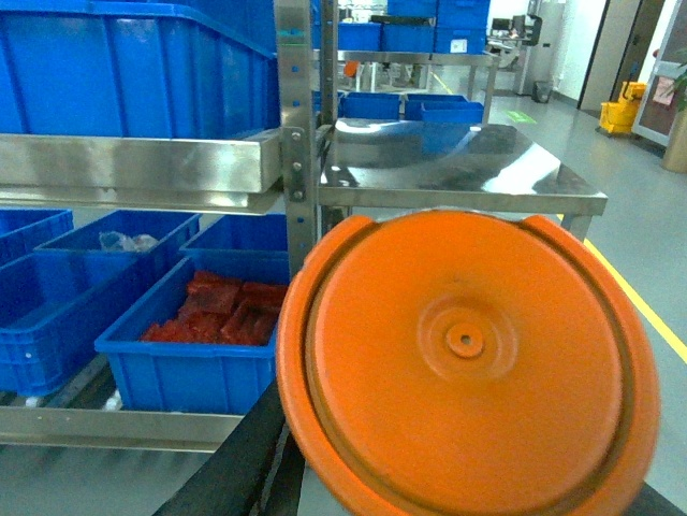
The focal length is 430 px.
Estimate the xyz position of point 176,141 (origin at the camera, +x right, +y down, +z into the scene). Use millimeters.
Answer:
(-225, -163, 554)

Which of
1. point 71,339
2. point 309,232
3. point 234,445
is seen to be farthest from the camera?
point 71,339

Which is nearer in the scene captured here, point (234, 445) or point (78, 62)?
point (234, 445)

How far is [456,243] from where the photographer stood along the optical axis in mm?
68

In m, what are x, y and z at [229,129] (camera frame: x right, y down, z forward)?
(-0.199, -0.225, 0.699)

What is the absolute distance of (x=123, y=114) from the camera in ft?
1.825

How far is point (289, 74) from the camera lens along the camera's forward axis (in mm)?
638

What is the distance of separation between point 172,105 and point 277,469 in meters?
0.582

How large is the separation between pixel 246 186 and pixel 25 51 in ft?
1.013

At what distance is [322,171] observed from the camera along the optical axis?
2.888ft

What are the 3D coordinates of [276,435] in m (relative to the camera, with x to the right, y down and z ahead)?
(-0.012, 0.027, 0.068)

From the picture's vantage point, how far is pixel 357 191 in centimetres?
80.2

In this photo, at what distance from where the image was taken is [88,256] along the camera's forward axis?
1.201 metres

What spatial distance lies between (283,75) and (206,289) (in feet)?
2.270

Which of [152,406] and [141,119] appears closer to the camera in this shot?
[141,119]

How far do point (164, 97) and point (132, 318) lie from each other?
1.816ft

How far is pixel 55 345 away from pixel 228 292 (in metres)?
0.393

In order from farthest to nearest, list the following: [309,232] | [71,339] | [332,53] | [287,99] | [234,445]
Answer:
1. [332,53]
2. [71,339]
3. [309,232]
4. [287,99]
5. [234,445]

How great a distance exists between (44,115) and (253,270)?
70.5 centimetres

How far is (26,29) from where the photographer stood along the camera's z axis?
52.0 centimetres

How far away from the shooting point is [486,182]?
2.809ft

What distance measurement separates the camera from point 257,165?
1.875 ft

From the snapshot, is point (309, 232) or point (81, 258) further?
point (81, 258)
